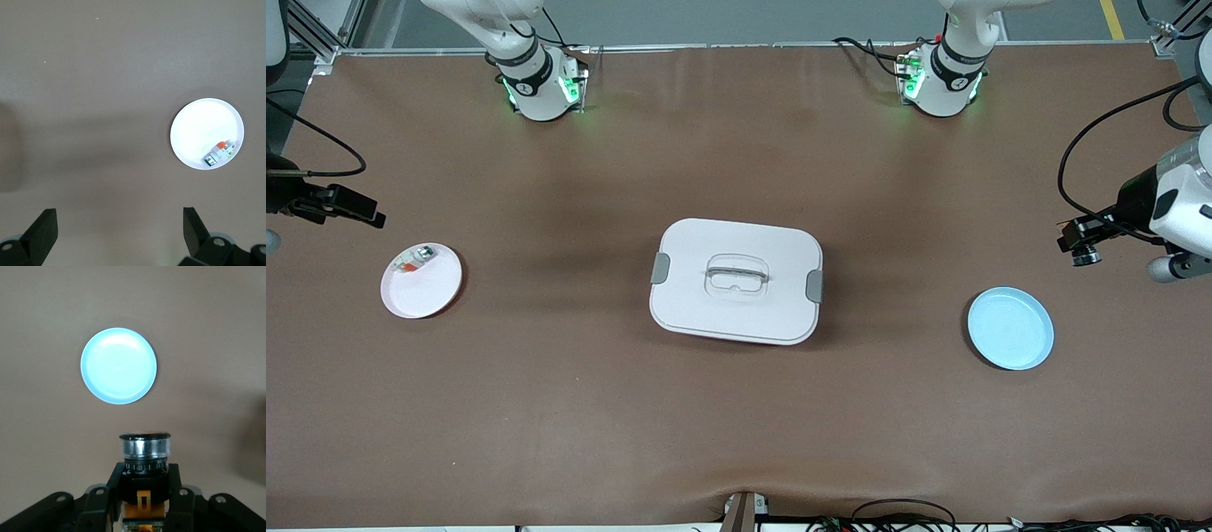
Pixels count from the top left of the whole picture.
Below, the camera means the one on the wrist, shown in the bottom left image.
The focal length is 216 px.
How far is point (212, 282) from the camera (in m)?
0.51
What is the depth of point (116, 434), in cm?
57.8
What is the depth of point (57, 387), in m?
0.55
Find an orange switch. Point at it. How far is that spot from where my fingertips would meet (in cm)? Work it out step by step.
Where the fingertips would meet: pixel (146, 482), depth: about 16.4 cm
Orange switch: pixel (144, 510), depth: about 13.0 cm
Ahead = object depth - fingertip depth = 13.0 - 16.4 = -3.4 cm
Right of the fingertips: about 0.1 cm
Down from the fingertips: about 0.4 cm
Distance = sqrt(ahead^2 + right^2 + down^2) = sqrt((-3.4)^2 + 0.1^2 + 0.4^2) = 3.4 cm
